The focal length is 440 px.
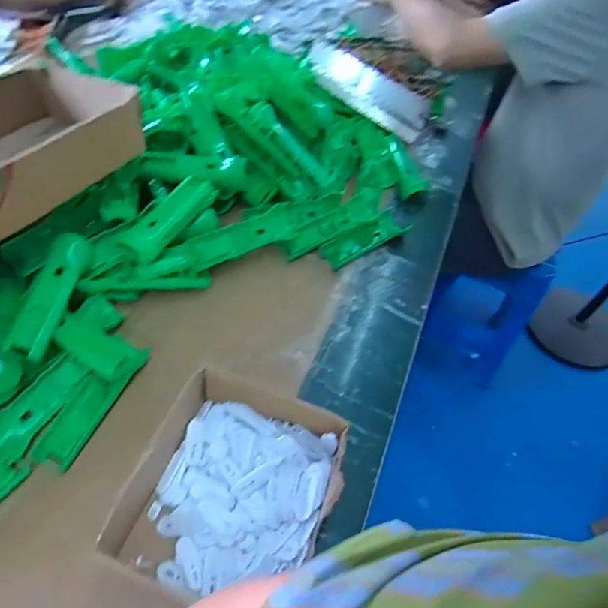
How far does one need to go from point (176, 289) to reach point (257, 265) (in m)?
0.126

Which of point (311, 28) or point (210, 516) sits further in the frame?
point (311, 28)

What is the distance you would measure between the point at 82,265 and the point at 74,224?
0.063m

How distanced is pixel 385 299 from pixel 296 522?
1.156 ft

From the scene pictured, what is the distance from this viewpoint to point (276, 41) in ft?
3.720

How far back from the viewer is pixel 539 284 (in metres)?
1.233

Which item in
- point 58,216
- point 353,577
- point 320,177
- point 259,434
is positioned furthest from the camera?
point 320,177

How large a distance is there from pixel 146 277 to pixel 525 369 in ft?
4.855

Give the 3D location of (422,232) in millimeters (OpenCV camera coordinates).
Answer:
(199, -115, 771)

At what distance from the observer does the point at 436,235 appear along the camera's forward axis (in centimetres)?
76.7

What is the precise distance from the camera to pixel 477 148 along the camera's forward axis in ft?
3.457

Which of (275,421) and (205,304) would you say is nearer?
(275,421)

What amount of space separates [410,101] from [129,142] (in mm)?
584

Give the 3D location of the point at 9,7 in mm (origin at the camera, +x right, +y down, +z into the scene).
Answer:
(-707, -698, 1145)

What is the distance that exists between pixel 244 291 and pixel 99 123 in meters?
0.261

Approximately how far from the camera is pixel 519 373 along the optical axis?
5.338 feet

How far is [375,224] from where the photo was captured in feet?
2.368

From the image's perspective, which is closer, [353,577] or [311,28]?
[353,577]

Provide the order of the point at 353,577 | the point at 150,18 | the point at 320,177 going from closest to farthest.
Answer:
1. the point at 353,577
2. the point at 320,177
3. the point at 150,18

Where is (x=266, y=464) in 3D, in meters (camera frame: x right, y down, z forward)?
(-0.039, 0.169, 0.443)

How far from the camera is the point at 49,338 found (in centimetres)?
49.9

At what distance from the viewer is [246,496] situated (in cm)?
43.4

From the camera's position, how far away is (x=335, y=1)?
1.308 m
